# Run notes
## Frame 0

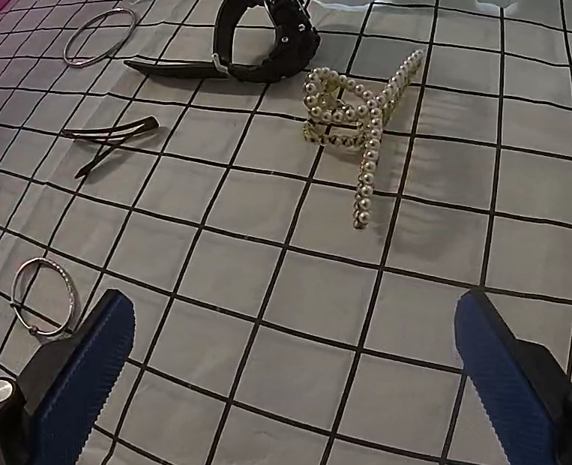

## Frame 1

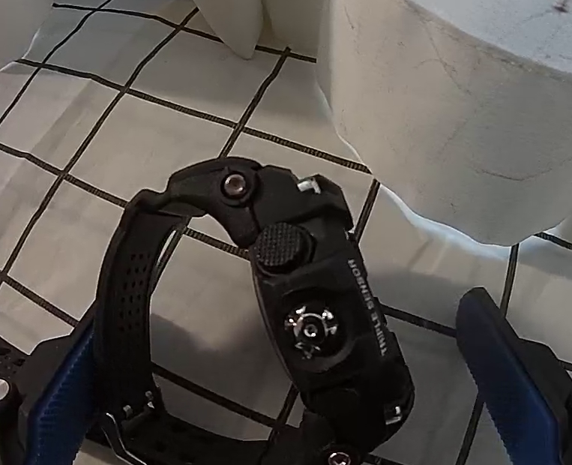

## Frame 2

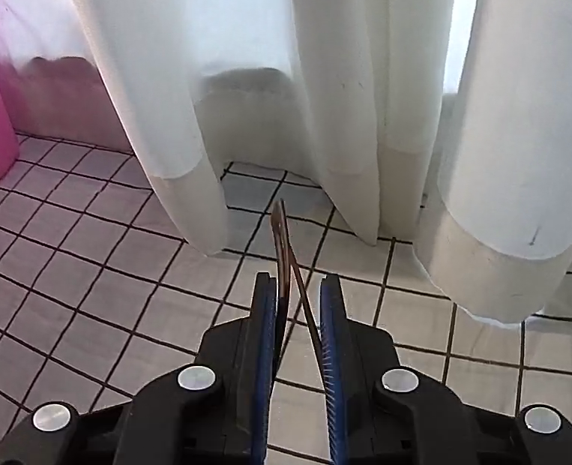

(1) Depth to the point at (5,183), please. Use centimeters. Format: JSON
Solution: {"value_cm": 37.8}
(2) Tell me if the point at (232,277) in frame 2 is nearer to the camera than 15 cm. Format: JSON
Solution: {"value": false}
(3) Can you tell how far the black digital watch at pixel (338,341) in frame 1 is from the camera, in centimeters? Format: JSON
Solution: {"value_cm": 6.7}
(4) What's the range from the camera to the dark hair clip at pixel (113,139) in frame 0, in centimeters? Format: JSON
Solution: {"value_cm": 28.4}
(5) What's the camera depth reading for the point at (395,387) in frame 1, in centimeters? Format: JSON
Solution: {"value_cm": 6.7}
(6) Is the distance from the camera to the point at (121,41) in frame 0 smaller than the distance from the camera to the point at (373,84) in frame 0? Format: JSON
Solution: {"value": false}
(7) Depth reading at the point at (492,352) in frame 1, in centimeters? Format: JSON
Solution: {"value_cm": 9.3}
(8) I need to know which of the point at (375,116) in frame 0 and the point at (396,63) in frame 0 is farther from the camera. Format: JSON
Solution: {"value": "point at (396,63) in frame 0"}
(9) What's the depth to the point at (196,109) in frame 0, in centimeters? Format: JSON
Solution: {"value_cm": 28.1}
